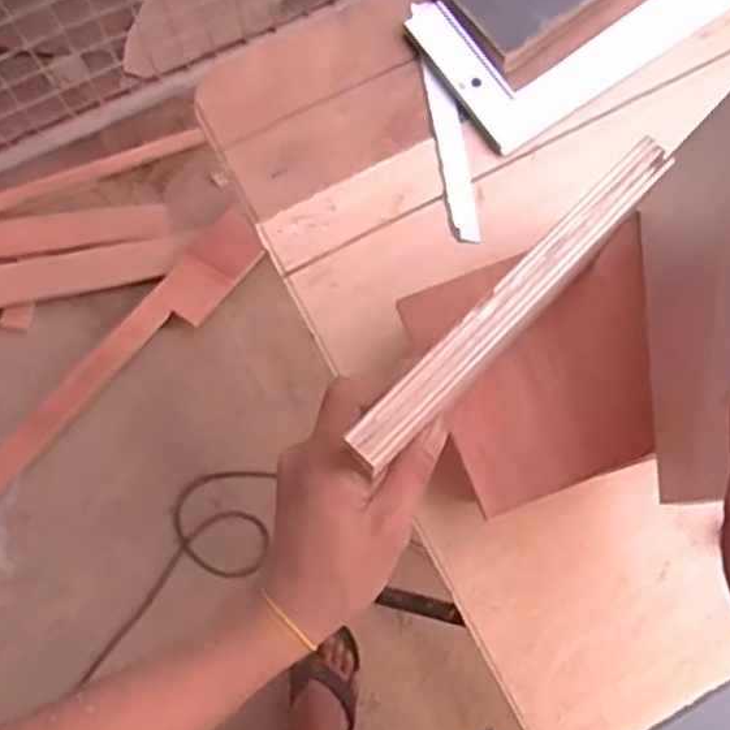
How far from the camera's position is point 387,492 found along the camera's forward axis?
449 millimetres

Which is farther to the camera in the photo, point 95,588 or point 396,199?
point 95,588

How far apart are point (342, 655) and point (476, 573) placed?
29.48 inches

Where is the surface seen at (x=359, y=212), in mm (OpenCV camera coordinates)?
(-4, -116, 653)

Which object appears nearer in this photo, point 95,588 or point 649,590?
point 649,590

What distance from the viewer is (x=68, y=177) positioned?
1.443 metres

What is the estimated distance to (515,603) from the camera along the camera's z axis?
1.951ft

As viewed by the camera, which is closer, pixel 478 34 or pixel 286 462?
pixel 286 462

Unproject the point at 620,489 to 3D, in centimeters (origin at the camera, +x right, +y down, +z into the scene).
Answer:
(18.2, 8.9, 60.9)

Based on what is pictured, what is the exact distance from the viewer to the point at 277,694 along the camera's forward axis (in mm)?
1239

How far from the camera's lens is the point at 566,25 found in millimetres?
668

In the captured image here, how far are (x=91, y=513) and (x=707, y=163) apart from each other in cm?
116.3

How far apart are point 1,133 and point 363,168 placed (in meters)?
0.867

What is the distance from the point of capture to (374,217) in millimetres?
653

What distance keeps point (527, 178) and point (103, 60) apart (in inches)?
34.94

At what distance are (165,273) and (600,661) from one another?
3.413 feet

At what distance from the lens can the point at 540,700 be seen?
0.582m

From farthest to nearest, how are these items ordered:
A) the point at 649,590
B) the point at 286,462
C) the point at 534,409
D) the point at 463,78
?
the point at 463,78, the point at 649,590, the point at 534,409, the point at 286,462

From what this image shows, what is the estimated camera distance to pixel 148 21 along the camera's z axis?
1.280 meters

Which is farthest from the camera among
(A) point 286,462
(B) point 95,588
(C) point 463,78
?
(B) point 95,588

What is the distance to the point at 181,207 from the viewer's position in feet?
5.241

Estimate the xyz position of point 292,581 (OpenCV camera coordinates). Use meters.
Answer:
(-0.036, 0.107, 0.434)

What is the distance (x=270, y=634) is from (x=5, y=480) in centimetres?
102.8
